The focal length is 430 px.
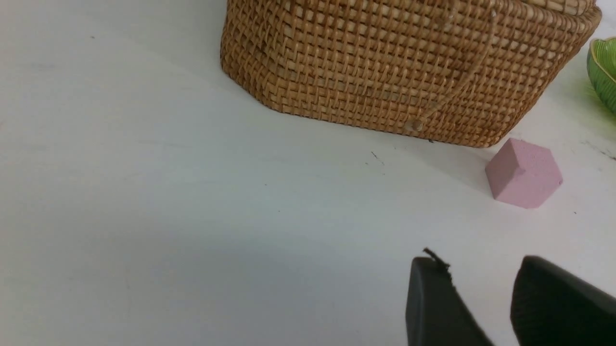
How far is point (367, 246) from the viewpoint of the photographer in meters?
0.26

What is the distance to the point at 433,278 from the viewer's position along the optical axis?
0.322 feet

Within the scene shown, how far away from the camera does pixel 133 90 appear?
29.6 cm

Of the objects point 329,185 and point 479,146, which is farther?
point 479,146

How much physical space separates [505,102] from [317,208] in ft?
0.58

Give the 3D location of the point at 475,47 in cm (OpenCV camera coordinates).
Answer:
(11.1, -8.8, 29.3)

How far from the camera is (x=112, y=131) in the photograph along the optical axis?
265mm

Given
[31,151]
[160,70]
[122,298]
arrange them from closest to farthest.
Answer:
1. [122,298]
2. [31,151]
3. [160,70]

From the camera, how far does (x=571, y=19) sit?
290 mm

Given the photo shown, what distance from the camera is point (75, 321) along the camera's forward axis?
185mm

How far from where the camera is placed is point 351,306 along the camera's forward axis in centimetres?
22.8

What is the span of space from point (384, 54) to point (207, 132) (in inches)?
5.11

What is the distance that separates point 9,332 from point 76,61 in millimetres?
194

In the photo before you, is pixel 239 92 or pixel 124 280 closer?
pixel 124 280

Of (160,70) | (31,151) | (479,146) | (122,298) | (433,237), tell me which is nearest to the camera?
(122,298)

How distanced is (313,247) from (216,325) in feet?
0.23

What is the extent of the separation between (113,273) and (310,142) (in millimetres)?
159

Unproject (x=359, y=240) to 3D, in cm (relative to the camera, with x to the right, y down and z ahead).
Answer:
(3.0, 3.8, 26.1)

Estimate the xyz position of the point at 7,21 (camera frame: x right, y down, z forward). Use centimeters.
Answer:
(-21.5, -11.1, 30.8)

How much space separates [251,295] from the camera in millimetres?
216

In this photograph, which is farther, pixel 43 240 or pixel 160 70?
pixel 160 70

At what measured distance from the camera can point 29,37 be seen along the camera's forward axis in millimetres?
303

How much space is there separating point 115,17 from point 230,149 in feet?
0.54
